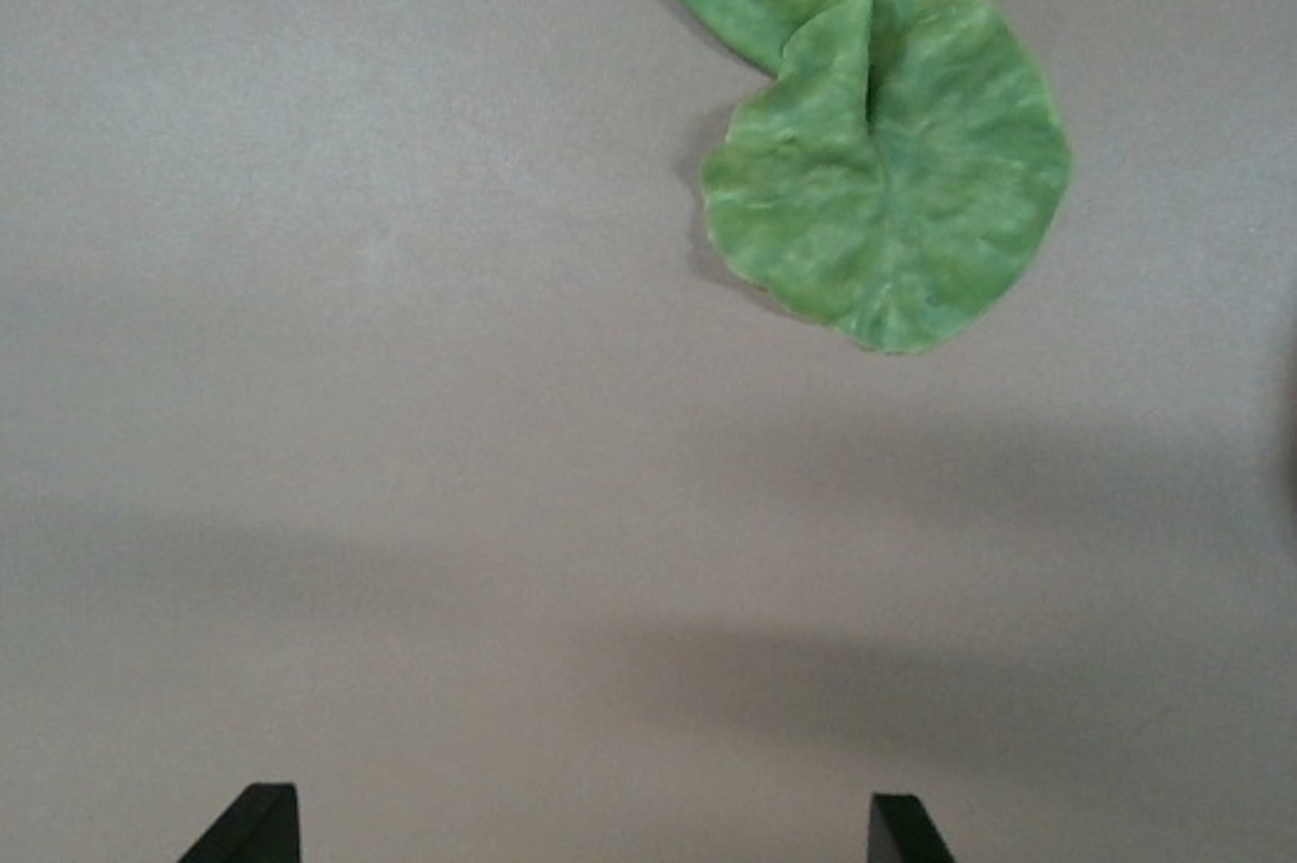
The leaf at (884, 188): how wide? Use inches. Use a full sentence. The span of the leaf at (884, 188) from edge to edge is 3.9in.
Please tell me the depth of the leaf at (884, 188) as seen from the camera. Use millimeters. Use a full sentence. In this image, the depth of the leaf at (884, 188) is roughly 302mm.
